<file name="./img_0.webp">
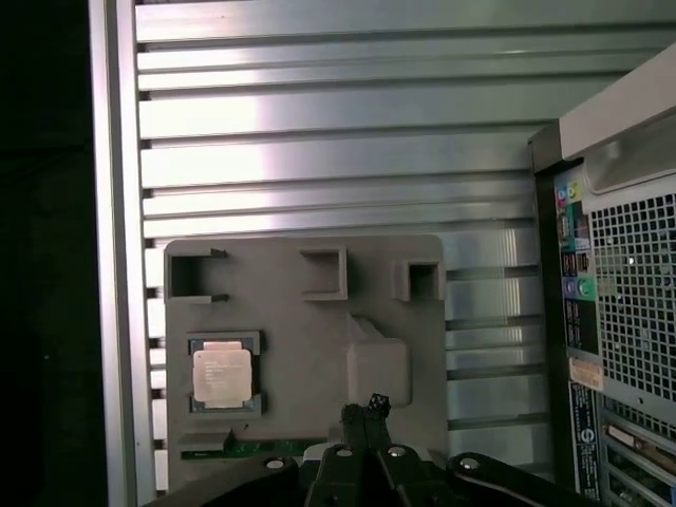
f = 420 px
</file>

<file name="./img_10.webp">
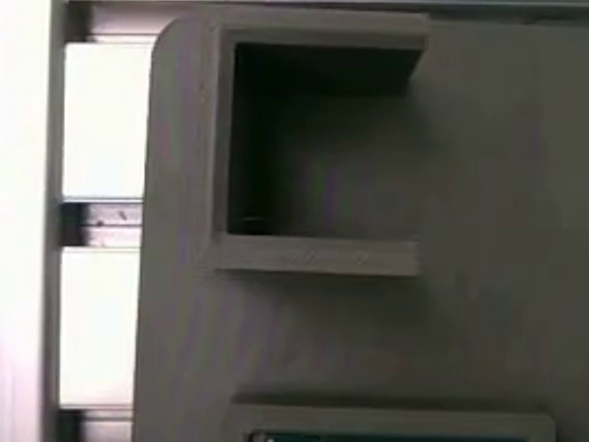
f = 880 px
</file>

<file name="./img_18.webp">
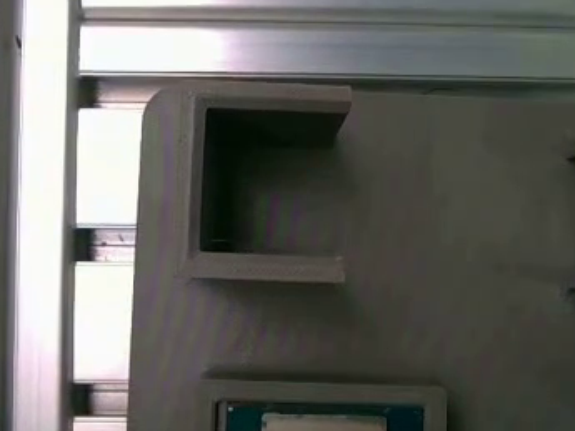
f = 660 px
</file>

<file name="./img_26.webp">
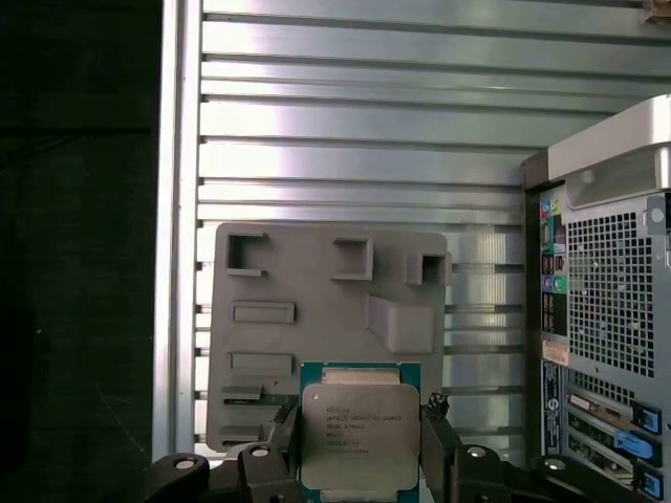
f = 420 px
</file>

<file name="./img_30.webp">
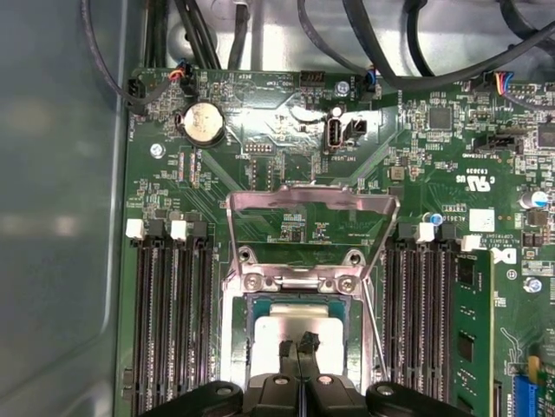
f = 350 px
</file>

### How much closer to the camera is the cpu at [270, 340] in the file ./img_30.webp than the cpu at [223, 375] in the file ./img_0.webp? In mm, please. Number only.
145

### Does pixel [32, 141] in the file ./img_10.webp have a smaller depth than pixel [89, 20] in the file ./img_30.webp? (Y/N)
N

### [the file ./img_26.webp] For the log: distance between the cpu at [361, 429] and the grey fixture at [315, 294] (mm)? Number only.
241

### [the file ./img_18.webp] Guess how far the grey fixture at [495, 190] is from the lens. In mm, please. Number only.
168

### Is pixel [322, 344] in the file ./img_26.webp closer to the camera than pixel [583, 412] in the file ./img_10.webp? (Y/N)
N

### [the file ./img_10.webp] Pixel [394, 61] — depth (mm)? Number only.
137

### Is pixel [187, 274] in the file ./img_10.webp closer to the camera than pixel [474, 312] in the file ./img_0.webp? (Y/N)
Y

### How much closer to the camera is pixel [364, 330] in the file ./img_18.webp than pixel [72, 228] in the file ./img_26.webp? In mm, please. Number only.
999

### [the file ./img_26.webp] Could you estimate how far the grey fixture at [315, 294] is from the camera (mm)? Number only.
386

